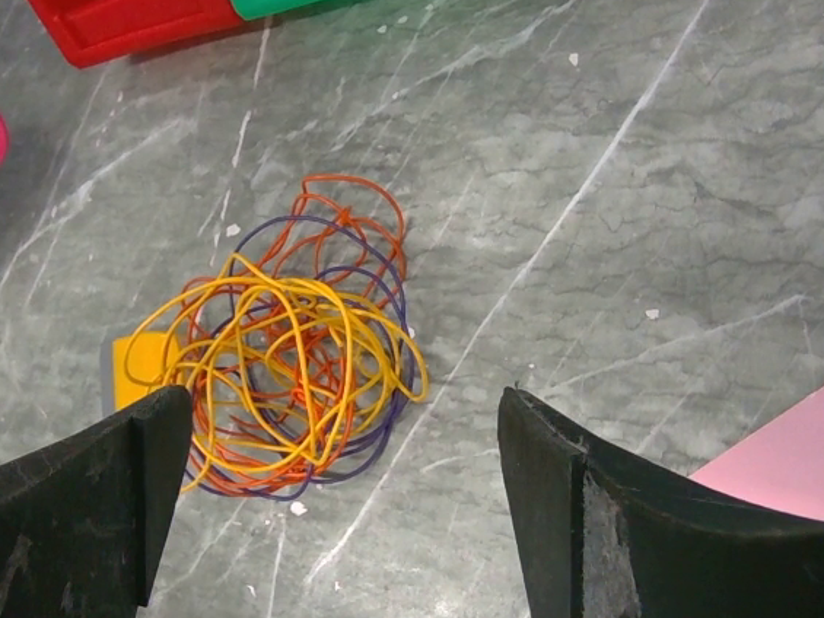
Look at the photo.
For the next grasp on the red bin at pixel (108, 18), shift left or shift right?
Left.

How far forward along the tool axis does the red bin at pixel (108, 18) sit relative to the gripper's fingertips? Answer in meters. Roughly is fine.
Approximately 0.25 metres.

